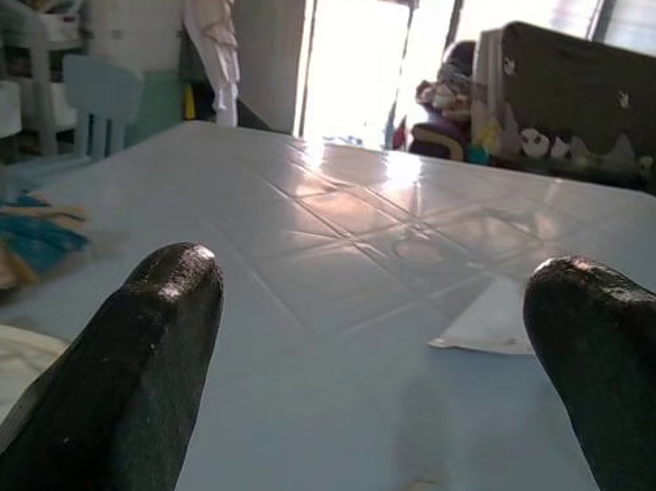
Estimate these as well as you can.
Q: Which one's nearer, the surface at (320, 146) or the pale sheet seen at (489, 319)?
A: pale sheet seen at (489, 319)
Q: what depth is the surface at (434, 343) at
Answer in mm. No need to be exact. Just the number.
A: 366
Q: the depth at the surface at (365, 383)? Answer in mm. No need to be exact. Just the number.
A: 322
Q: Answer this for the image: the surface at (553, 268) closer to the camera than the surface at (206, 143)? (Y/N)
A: Y
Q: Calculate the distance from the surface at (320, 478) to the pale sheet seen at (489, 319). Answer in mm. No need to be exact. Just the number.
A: 179
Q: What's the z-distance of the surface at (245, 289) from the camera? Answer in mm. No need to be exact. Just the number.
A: 405
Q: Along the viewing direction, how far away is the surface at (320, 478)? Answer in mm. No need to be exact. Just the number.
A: 253
